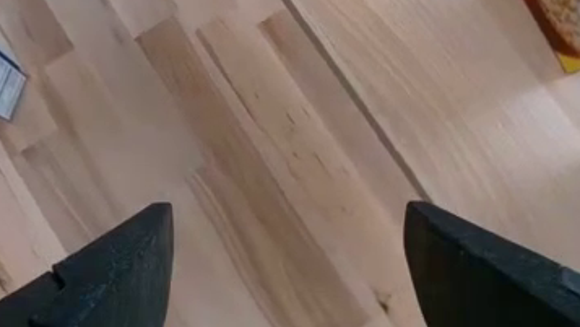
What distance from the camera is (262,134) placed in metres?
0.42

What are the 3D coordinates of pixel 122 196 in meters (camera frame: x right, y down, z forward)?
(-0.130, 0.025, 0.402)

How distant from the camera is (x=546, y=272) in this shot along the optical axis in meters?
0.08

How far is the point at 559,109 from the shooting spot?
0.29 meters

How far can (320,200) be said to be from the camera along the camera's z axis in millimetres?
423

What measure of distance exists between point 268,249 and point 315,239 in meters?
0.04

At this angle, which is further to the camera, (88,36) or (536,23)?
(88,36)

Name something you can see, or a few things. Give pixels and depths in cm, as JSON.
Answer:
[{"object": "shelf", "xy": [429, 51], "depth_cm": 29.0}]

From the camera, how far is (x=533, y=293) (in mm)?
70

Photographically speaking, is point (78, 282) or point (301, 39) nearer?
point (78, 282)

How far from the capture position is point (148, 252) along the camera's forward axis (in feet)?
0.28

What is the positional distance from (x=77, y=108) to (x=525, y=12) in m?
0.32

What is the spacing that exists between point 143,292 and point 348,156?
1.160 feet

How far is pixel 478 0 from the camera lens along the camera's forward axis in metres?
0.30

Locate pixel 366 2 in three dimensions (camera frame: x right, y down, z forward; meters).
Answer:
(0.041, -0.088, 0.288)

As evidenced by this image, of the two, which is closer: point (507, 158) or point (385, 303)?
point (507, 158)

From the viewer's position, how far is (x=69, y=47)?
409mm

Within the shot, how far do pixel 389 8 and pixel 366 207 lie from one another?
0.597ft
